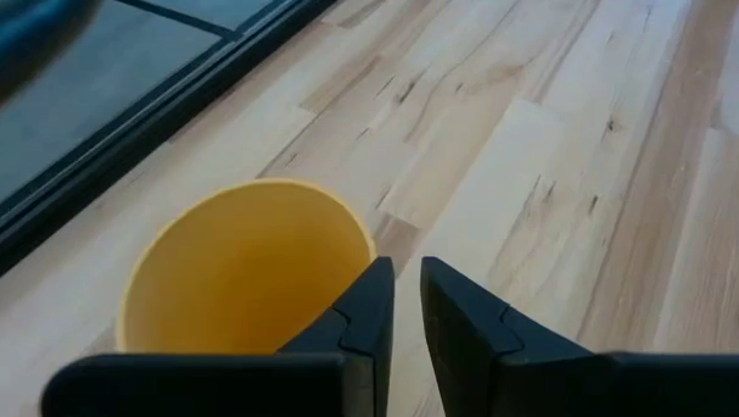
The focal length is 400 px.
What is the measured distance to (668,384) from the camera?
3.5 cm

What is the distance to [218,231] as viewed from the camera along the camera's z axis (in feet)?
0.446

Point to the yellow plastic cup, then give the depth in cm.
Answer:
[242,272], 15.0 cm

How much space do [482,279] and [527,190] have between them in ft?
0.249

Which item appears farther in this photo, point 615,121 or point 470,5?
point 470,5

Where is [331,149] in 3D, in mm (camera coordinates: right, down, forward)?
(-29, -46, 308)

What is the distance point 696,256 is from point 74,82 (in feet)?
8.275

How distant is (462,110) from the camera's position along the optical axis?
32.0cm

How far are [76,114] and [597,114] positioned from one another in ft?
7.218

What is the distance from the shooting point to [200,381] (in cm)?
3.6

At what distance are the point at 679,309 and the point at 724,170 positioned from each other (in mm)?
118

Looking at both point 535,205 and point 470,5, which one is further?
point 470,5

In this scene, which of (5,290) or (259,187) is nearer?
(259,187)

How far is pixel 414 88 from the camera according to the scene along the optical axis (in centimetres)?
34.1

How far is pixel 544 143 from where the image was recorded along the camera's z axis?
290mm

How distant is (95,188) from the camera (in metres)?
0.301

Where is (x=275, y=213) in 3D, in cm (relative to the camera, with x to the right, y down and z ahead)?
(-3.4, 0.2, 14.2)

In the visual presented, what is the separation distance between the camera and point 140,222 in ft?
0.929
